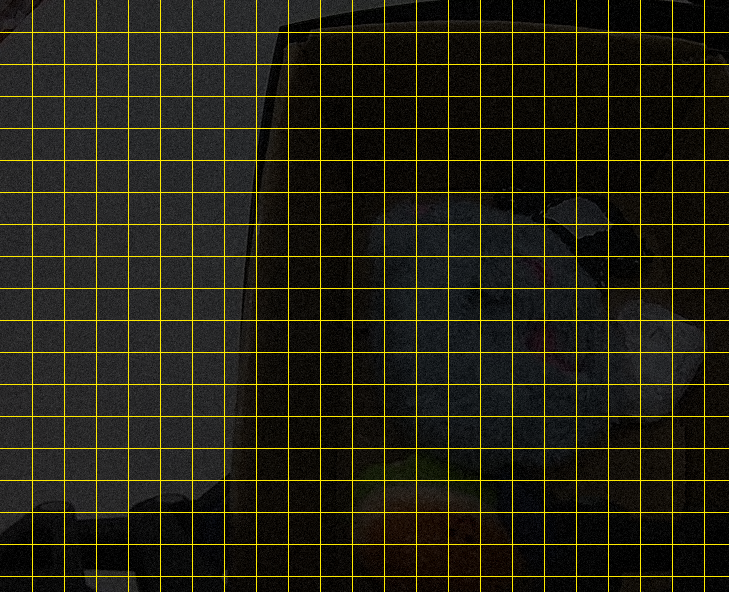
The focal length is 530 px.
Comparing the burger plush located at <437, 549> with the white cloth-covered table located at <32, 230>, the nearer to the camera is the burger plush.
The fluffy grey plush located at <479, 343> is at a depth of 0.146 m.
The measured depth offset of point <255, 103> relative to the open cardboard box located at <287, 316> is 0.149 m.
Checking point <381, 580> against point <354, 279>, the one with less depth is point <381, 580>.
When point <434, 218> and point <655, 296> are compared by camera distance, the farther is point <655, 296>.
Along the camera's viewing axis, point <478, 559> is 0.144 m out.
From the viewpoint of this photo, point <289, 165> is 0.158 m away.
